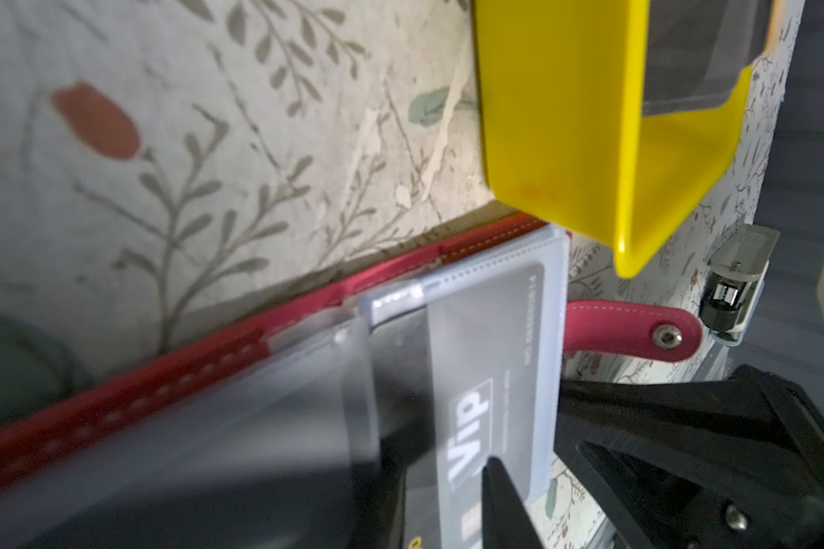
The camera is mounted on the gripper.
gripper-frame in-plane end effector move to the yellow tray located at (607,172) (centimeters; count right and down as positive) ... +3, -7
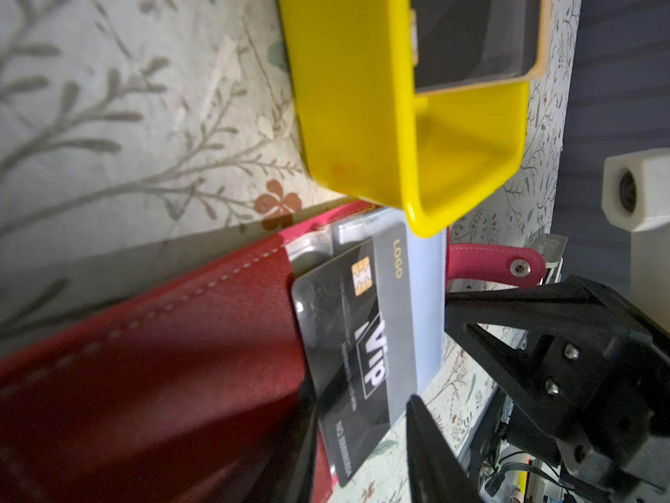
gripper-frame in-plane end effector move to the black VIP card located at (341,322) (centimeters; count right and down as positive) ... -1, -3
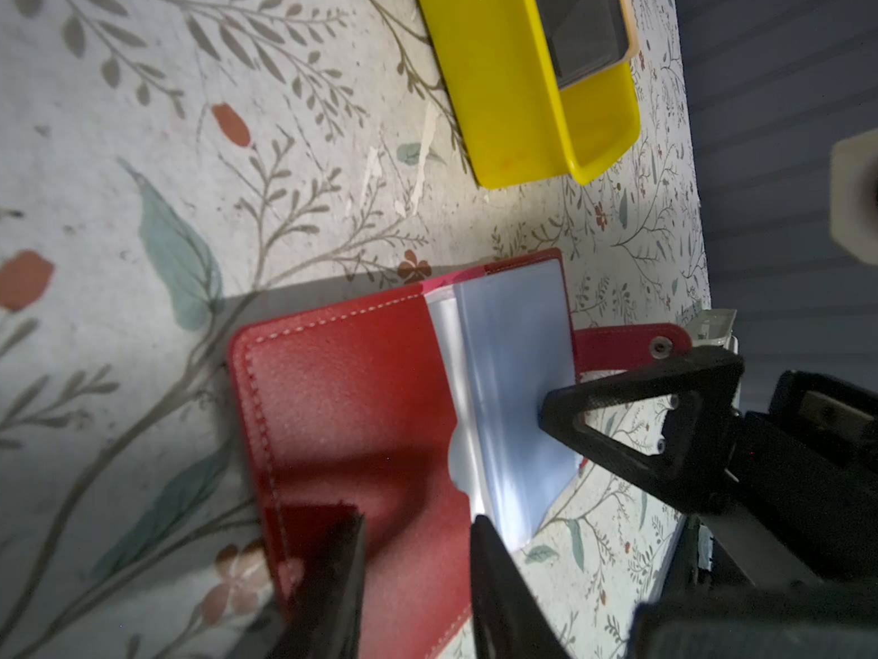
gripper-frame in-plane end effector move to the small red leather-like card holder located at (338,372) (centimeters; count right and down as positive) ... -2, -3
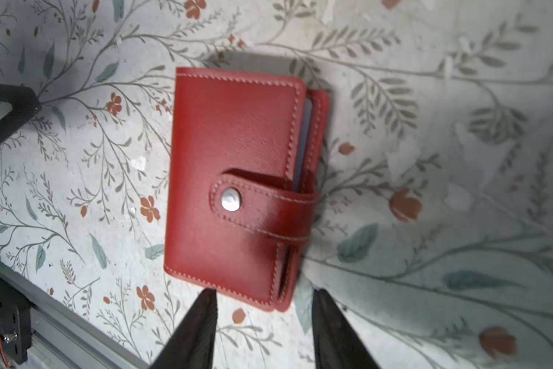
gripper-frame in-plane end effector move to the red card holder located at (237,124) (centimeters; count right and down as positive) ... -1, -5
